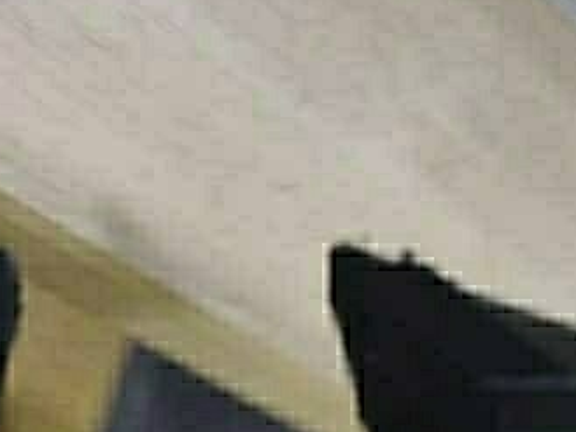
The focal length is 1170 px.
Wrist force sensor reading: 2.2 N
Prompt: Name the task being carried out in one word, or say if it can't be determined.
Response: Unclear

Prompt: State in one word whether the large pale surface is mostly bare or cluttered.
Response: Bare

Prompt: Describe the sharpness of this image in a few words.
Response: Blurry and low resolution

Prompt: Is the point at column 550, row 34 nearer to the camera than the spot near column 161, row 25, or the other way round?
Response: the spot near column 161, row 25

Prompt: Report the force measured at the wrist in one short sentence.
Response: The wrist force sensor reads 2.2 N.

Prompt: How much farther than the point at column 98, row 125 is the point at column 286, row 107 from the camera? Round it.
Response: The point at column 286, row 107 is 0.12 metres farther back.

